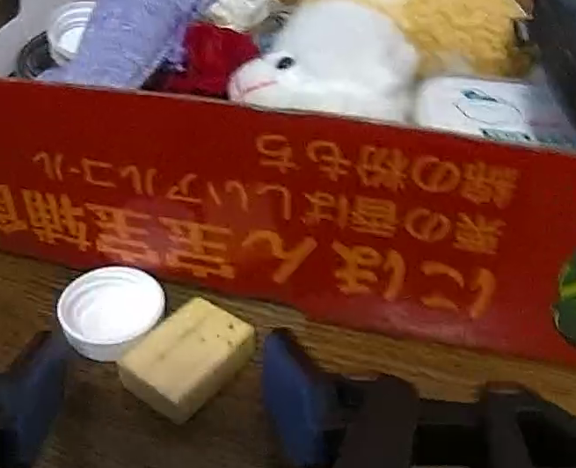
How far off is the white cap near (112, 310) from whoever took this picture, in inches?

Its depth is about 6.9 in.

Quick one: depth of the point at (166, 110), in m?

The camera is 0.146 m from the point at (166, 110).

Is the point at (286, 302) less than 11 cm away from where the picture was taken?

no

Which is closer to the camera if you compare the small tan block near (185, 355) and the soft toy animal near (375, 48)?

It looks like the small tan block is nearer.

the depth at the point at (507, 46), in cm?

That's 24.2 cm.

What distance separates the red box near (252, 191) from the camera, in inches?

About 6.2 in from the camera.

